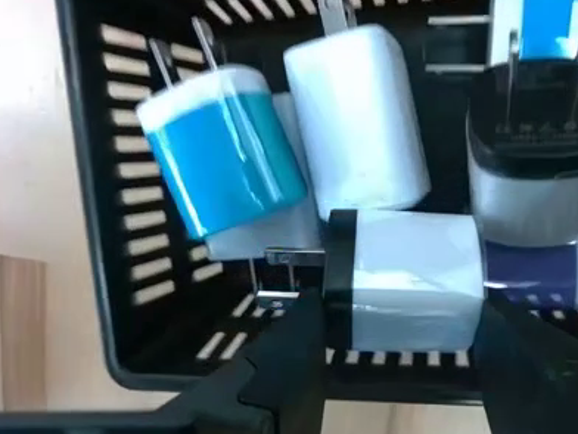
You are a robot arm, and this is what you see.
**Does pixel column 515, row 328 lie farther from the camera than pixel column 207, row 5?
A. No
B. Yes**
A.

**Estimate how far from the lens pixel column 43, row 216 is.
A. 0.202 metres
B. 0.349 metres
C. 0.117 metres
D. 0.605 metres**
A.

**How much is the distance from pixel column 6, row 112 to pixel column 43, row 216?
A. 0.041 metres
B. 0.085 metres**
A.

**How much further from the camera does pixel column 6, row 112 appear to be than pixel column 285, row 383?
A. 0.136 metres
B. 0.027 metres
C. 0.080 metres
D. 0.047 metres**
A.

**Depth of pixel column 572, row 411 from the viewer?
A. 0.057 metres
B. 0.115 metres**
A.

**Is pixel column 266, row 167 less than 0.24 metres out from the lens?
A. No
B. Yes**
B.

